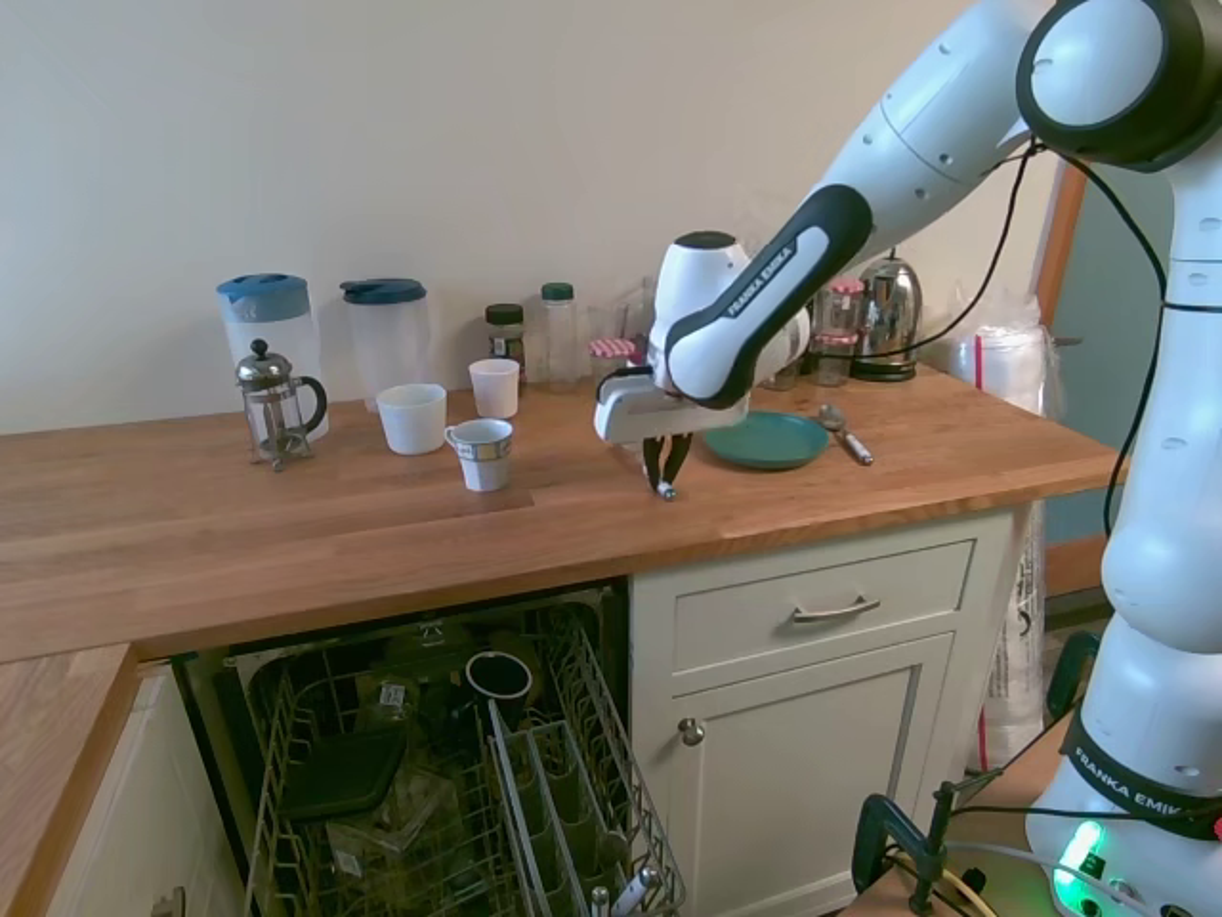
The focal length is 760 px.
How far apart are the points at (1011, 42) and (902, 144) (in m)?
0.094
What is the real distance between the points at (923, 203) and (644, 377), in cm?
37.4
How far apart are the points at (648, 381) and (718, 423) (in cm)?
12.1
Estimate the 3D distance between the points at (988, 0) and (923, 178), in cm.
12.2
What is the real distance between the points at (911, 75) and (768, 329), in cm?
22.3
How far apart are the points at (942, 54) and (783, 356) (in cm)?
30.0
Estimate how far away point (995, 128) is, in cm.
56.4
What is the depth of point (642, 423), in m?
0.929
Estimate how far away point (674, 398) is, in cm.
90.9
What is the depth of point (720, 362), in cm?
72.2
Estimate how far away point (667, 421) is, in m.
0.940
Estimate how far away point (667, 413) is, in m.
0.933
